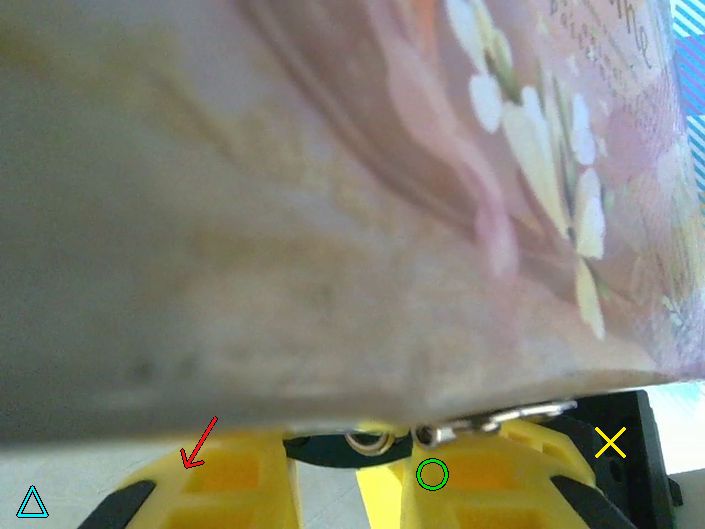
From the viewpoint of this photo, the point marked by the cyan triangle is 5.2in away.
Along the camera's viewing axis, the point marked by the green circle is 2.6in out.
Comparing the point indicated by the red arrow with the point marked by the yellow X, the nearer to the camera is the point indicated by the red arrow.
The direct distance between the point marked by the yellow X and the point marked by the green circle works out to 4.6in.
